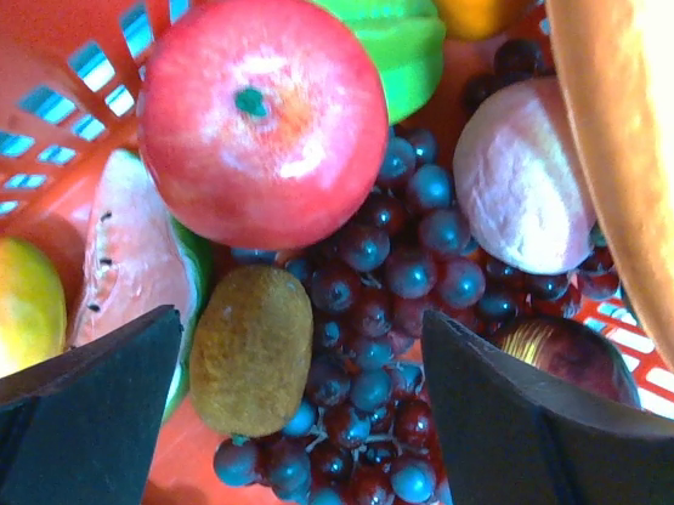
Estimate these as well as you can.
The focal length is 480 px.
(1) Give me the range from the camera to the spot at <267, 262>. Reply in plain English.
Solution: Somewhere near 0.202m.
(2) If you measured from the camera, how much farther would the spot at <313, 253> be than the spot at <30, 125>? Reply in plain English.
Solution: Approximately 0.089m.
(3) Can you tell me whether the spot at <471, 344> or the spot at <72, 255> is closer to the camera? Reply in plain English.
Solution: the spot at <471, 344>
